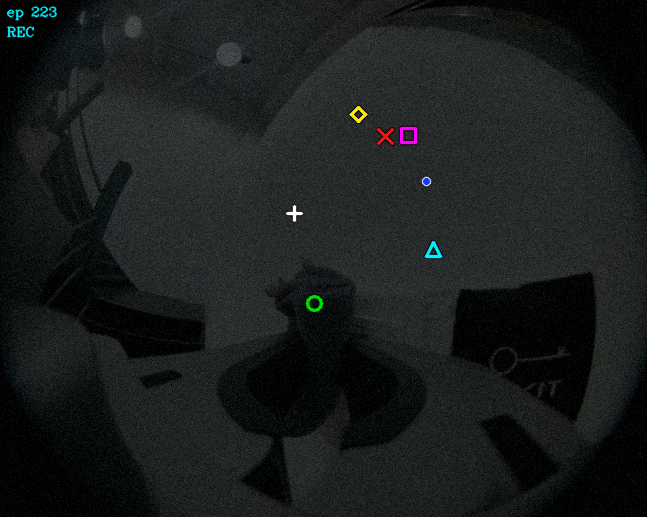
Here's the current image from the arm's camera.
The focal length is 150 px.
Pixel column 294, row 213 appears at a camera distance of 221 millimeters.
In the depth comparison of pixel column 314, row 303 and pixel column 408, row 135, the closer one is pixel column 314, row 303.
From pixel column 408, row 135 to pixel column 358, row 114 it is 120 millimeters.
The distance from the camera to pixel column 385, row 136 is 125 millimeters.
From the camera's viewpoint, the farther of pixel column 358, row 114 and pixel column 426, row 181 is pixel column 358, row 114.
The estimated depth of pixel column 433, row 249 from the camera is 78 millimeters.
